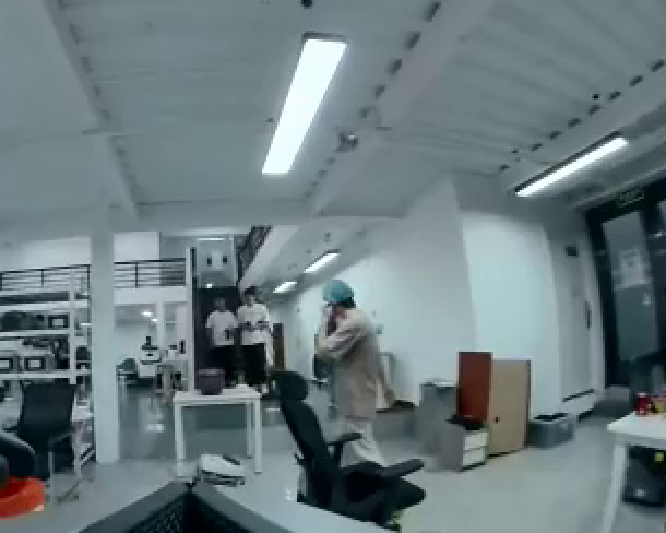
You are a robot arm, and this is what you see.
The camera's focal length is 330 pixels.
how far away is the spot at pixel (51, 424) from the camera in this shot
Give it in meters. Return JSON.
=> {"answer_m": 1.551}
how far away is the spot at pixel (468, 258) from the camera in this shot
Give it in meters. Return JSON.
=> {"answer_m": 3.599}
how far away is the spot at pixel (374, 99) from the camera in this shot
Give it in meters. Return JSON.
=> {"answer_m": 2.554}
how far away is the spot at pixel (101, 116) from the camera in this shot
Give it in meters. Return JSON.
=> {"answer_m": 1.838}
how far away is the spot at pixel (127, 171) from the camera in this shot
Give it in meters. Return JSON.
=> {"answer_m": 2.689}
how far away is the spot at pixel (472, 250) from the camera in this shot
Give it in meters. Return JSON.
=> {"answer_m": 3.651}
